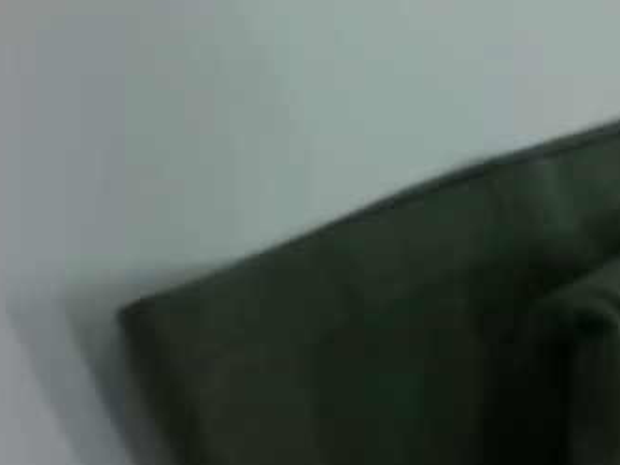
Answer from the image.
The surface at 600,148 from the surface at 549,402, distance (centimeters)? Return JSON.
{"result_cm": 9.8}
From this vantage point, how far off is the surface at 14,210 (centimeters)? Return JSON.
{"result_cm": 19.2}
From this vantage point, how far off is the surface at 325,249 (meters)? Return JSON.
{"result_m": 0.234}
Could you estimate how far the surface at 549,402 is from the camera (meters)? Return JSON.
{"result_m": 0.242}
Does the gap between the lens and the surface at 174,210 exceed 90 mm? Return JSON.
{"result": true}
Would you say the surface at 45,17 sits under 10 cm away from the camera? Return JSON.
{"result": false}
